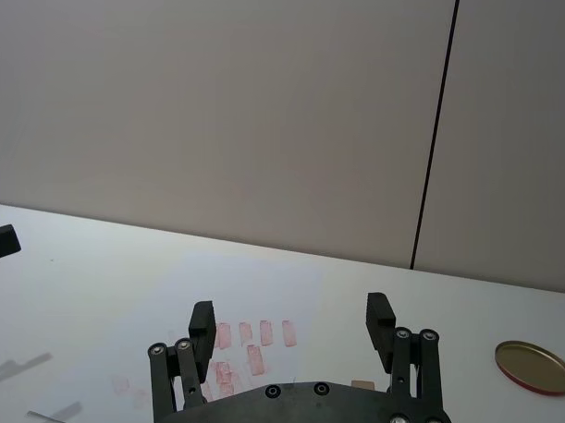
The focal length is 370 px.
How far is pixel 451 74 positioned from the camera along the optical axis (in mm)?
430

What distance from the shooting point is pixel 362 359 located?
1.227ft

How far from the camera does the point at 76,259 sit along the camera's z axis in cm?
54.0

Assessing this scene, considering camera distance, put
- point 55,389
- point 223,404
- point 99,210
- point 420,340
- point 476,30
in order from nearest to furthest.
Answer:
point 223,404 → point 420,340 → point 55,389 → point 476,30 → point 99,210

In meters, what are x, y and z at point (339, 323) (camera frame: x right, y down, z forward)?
(0.067, 0.131, 0.424)

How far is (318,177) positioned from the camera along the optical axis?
526mm

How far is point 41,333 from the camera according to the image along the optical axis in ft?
1.284

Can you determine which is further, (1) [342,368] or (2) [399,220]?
(2) [399,220]

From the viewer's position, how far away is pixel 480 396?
1.105ft

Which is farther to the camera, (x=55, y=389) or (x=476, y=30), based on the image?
(x=476, y=30)

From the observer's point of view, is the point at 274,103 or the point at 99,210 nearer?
the point at 274,103

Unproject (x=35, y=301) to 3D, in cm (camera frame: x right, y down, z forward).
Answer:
(-30.5, 11.2, 44.3)

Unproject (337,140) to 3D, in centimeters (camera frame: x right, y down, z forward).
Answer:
(7.4, -9.6, 49.8)

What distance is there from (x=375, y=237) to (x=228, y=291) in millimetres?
227

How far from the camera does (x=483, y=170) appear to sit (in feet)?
1.515

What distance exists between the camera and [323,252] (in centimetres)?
57.1

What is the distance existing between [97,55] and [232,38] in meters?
0.221

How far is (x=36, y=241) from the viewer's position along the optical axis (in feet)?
1.920

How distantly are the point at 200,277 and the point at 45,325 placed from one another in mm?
186

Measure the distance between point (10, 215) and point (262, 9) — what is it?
1.923ft

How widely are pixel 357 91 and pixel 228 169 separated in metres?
0.219

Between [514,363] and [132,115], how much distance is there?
59.8cm

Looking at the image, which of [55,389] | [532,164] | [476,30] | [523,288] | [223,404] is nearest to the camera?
[223,404]
